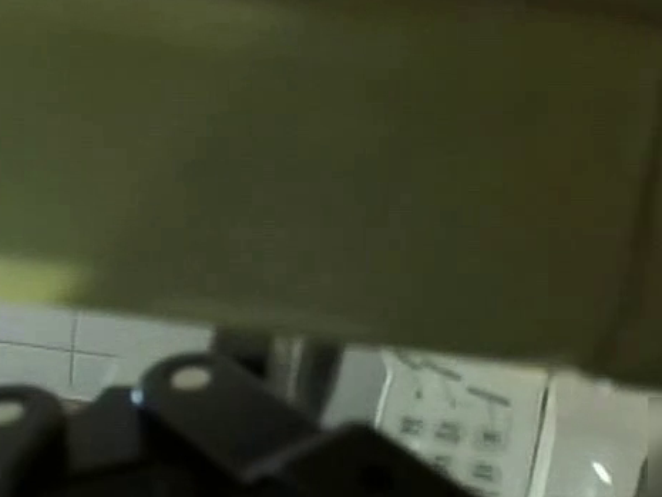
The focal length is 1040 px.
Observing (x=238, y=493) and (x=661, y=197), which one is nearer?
(x=661, y=197)

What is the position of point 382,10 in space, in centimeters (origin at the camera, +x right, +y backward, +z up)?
(0.4, -7.0, 1.6)

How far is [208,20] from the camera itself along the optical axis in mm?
70

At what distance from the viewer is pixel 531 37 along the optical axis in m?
0.070

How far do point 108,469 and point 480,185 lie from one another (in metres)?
0.061

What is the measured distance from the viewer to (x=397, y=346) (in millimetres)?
78

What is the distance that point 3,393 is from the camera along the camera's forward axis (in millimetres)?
110

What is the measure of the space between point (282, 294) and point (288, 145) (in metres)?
0.011

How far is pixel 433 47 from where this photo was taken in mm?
70

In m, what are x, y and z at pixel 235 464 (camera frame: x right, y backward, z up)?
(-0.009, -0.100, -0.020)

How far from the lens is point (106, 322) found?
2.326 feet

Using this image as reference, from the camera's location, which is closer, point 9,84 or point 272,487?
point 9,84

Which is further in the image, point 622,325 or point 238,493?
point 238,493

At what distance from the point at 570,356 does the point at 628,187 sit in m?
0.013

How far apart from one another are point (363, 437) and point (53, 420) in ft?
0.106

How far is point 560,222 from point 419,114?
1.3 centimetres

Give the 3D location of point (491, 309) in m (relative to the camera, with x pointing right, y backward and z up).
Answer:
(0.012, -0.076, -0.004)

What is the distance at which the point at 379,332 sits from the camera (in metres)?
0.077

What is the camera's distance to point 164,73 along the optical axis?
0.072m

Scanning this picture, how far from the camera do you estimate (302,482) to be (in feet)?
0.302
